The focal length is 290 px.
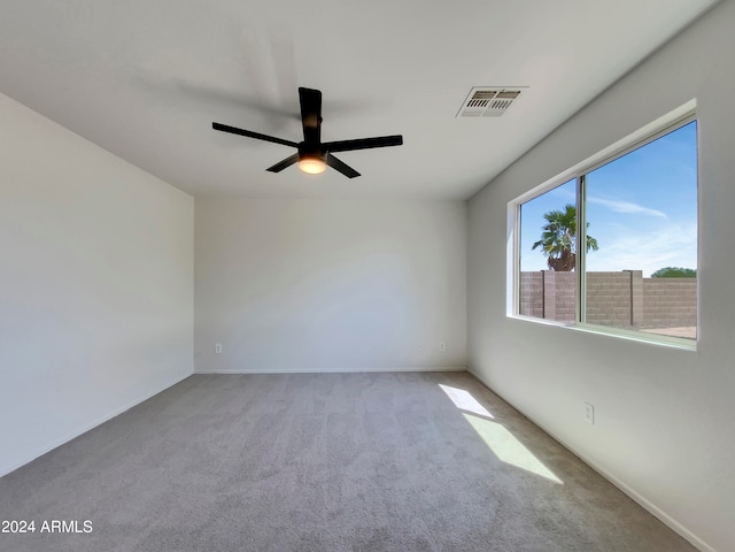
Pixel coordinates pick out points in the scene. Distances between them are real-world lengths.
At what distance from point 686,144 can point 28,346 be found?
4.20 metres

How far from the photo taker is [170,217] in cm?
356

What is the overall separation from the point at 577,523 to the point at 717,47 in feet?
7.67

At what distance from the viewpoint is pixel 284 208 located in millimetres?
4094

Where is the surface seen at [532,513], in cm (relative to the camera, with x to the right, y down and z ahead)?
(89, 128, 156)

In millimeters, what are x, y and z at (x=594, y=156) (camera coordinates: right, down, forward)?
(1532, -803, 1951)

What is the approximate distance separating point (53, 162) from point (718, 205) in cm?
407

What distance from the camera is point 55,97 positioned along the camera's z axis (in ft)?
6.17

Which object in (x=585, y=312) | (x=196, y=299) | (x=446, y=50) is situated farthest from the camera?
(x=196, y=299)

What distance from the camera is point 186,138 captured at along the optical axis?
2396 mm

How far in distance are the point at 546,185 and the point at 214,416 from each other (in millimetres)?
3661

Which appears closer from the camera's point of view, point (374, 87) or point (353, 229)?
point (374, 87)

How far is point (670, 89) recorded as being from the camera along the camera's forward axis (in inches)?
57.5

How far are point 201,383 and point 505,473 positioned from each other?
3.42 m

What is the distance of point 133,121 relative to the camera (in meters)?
2.15

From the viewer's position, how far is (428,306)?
13.7 feet

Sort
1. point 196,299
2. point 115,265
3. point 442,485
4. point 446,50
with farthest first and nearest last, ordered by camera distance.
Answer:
point 196,299 > point 115,265 > point 442,485 > point 446,50

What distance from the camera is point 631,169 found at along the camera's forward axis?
179 centimetres

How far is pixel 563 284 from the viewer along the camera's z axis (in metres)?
2.39

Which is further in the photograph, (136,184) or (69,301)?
(136,184)

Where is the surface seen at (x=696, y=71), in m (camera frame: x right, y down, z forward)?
(1.54, -0.95, 1.35)

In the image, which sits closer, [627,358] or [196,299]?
[627,358]

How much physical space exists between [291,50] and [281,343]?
3.40m
